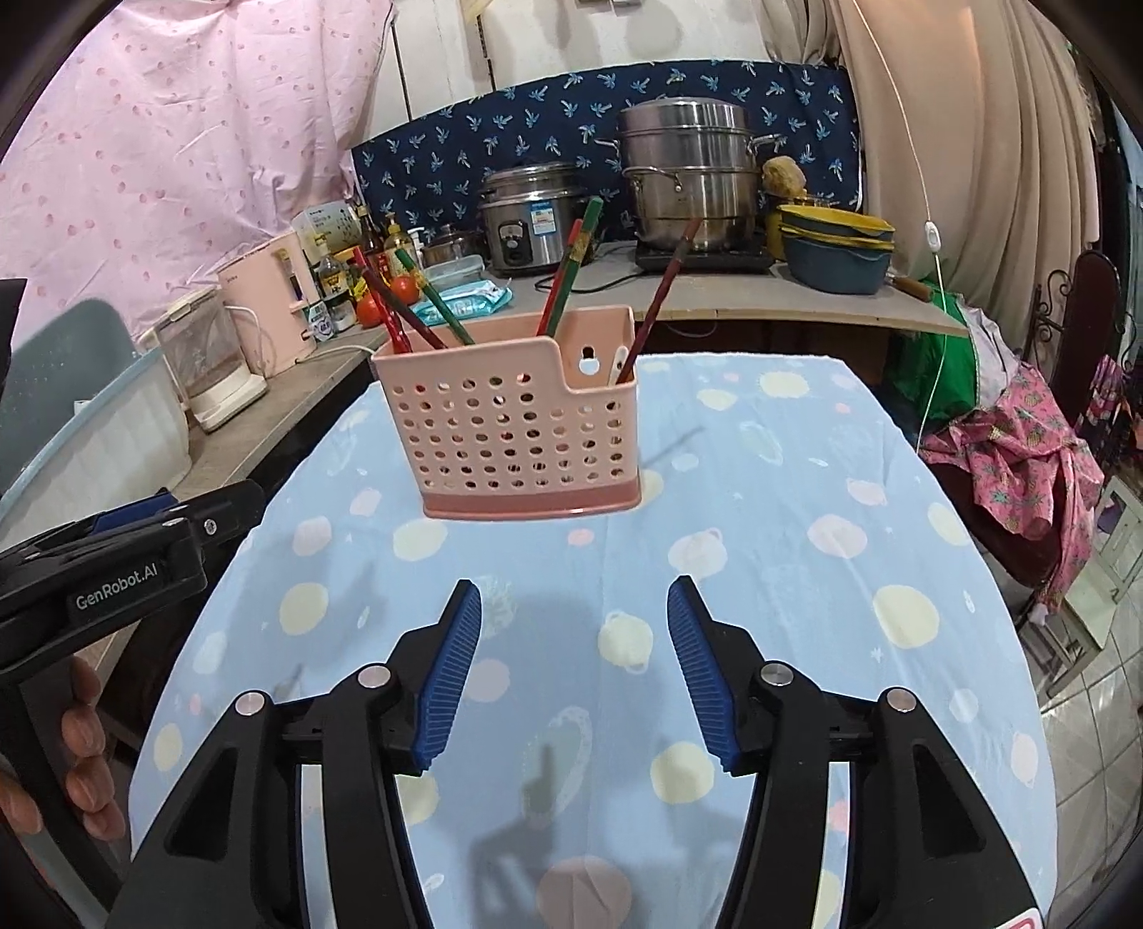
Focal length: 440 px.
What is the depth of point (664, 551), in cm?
30.6
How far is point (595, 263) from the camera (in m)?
0.949
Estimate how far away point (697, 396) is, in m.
0.463
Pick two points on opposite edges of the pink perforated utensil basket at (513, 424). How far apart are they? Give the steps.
Actual size ≈ 16.1 cm
Opposite edges: (500, 315), (517, 519)
Apparent size = sqrt((517 - 500)^2 + (519 - 315)^2) = 205 px
